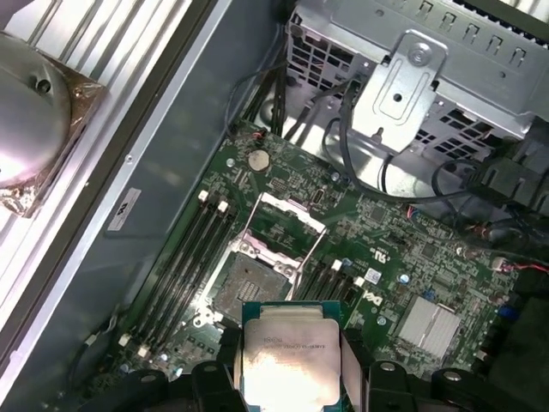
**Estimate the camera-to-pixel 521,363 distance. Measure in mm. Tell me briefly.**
Roughly 260 mm.

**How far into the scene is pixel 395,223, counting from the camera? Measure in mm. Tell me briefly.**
319 mm.

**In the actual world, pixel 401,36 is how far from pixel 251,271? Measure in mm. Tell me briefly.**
Straight line: 227 mm.

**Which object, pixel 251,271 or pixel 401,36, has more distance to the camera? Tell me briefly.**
Pixel 251,271 is deeper.

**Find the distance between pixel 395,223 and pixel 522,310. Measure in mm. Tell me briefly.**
130 mm

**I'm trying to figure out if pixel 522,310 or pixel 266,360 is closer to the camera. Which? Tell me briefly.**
Pixel 266,360, it seems.

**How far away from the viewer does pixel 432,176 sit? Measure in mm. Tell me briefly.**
That's 311 mm.

